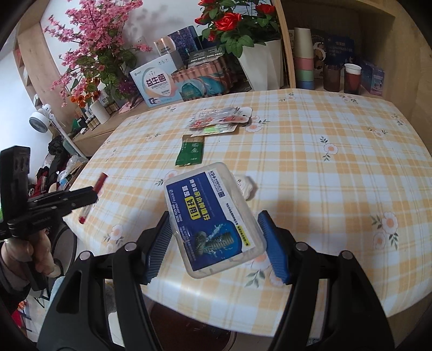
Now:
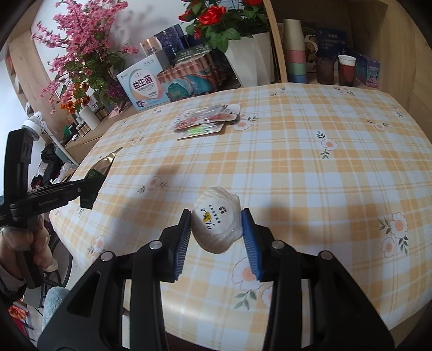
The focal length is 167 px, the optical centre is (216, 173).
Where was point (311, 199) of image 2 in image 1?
[312, 195]
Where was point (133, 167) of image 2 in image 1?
[150, 161]
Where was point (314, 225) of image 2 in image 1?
[314, 218]
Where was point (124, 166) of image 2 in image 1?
[140, 160]
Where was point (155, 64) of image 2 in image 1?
[169, 64]
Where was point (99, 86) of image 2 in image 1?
[111, 82]
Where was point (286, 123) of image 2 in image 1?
[293, 127]
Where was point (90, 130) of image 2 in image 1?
[100, 124]
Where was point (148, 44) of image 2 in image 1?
[162, 44]
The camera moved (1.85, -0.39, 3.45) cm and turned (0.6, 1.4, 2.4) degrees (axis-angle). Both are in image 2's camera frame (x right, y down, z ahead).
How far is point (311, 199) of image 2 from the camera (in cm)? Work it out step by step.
In image 1: (312, 195)
Lens distortion: too large to triangulate
Estimated depth ≈ 18.6 cm
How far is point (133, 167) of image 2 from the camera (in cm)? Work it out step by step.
In image 1: (150, 161)
Lens distortion: too large to triangulate
Estimated depth ≈ 35.6 cm
